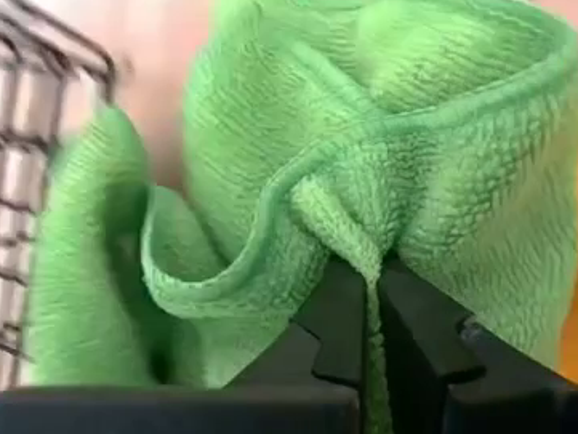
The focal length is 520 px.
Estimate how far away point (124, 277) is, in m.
0.122
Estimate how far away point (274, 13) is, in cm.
12.6
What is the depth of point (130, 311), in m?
0.122
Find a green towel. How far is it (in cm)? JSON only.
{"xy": [383, 104], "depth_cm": 10.5}
